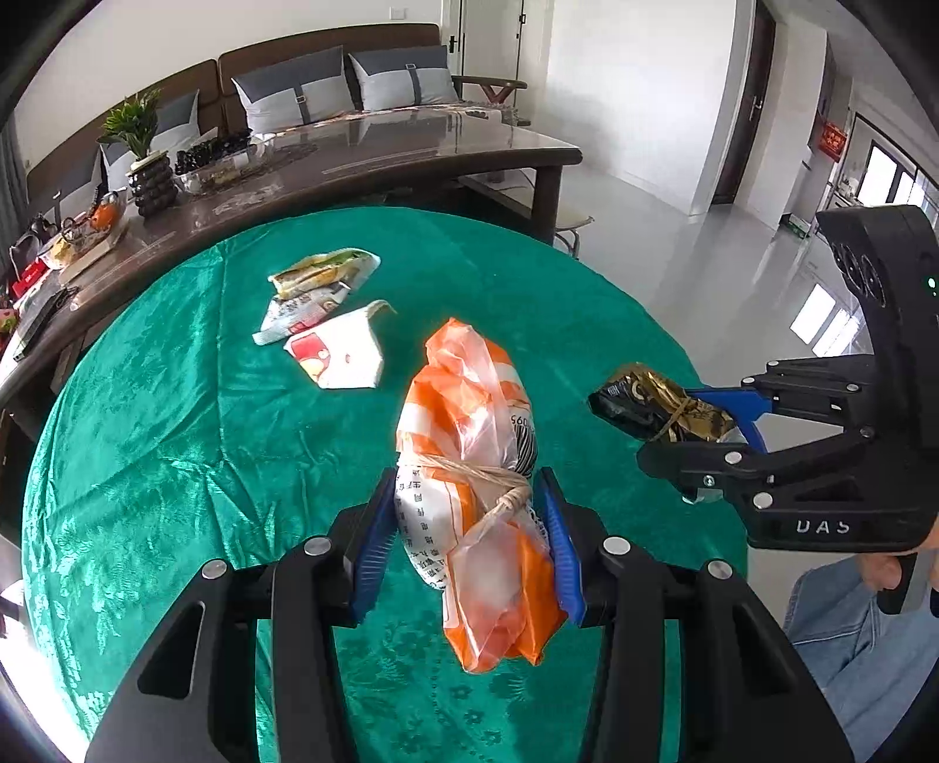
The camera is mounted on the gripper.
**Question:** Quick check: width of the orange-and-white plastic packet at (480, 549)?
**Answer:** 39 mm

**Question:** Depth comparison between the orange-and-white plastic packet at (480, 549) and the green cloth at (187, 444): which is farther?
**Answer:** The green cloth

